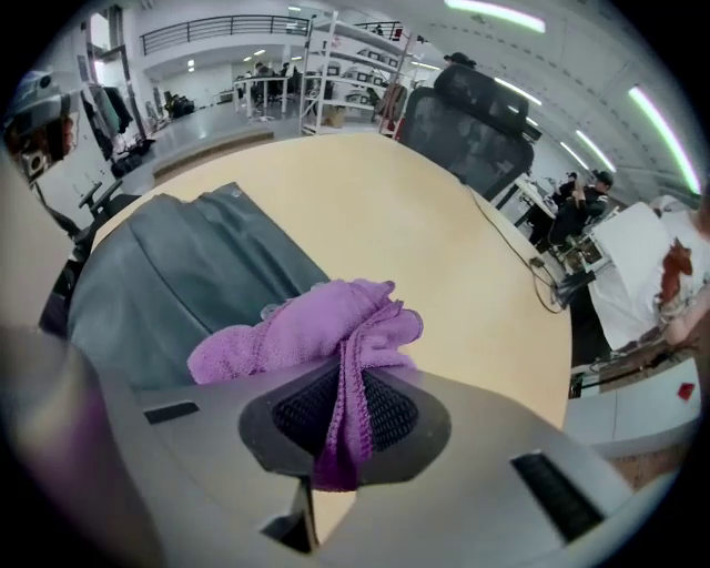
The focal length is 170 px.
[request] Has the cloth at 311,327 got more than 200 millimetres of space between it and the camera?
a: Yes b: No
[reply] b
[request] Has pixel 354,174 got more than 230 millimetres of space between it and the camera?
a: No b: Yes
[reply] b
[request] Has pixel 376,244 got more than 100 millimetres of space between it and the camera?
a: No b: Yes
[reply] b
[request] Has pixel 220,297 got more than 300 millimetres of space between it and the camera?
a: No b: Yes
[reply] a
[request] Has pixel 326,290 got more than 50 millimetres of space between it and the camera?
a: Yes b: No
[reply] a
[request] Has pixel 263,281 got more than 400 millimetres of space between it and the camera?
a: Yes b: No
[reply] b
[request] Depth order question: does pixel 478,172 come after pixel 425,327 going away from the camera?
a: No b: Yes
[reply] b
